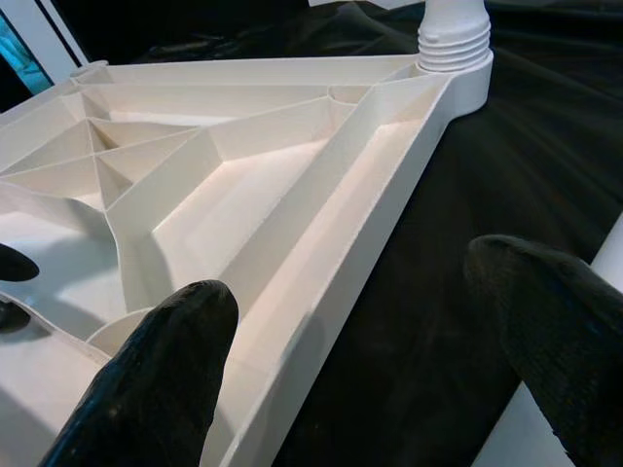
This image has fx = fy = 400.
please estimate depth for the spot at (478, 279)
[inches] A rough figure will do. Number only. 4
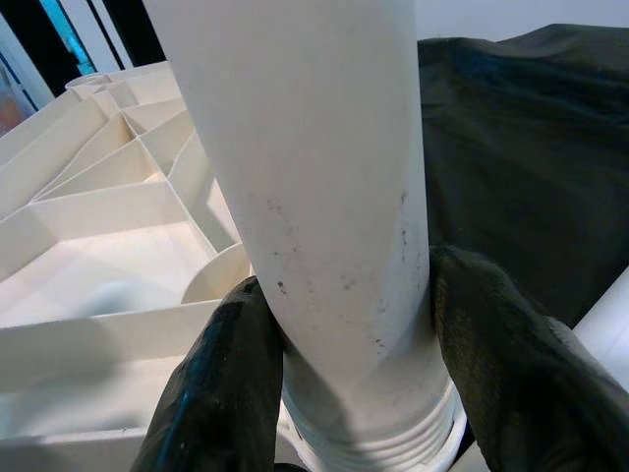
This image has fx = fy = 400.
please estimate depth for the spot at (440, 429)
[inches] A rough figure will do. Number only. 4
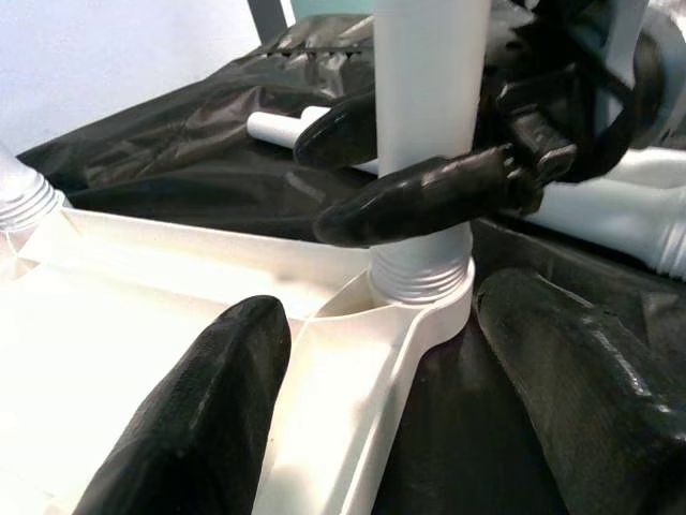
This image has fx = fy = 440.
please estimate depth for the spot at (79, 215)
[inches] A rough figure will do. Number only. 10
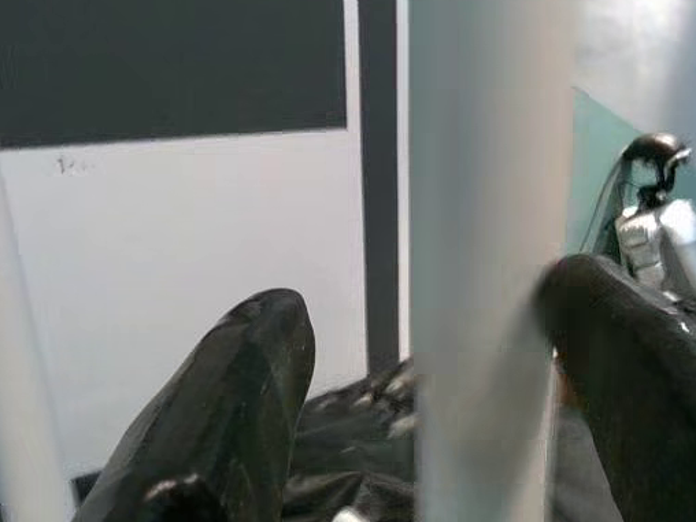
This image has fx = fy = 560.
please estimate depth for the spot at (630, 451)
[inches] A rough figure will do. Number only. 3
